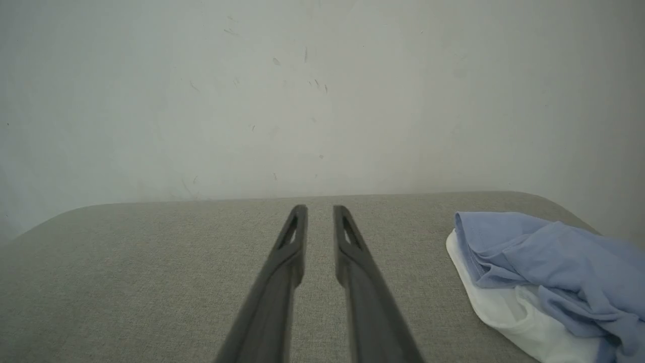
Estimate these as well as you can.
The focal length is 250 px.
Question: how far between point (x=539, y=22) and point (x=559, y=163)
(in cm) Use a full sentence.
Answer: From point (x=539, y=22) to point (x=559, y=163) it is 30.3 cm.

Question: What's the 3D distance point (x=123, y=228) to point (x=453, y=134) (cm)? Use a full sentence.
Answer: From point (x=123, y=228) to point (x=453, y=134) it is 68.4 cm.

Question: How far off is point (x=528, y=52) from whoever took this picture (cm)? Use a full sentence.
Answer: Looking through the camera, point (x=528, y=52) is about 45.3 cm away.

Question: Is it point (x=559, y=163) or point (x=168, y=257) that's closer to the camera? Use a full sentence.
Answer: In the depth comparison of point (x=559, y=163) and point (x=168, y=257), the closer one is point (x=168, y=257).

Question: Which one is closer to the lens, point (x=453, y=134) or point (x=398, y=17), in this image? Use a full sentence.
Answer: Looking at point (x=453, y=134) and point (x=398, y=17), what sits nearer the lens is point (x=398, y=17).

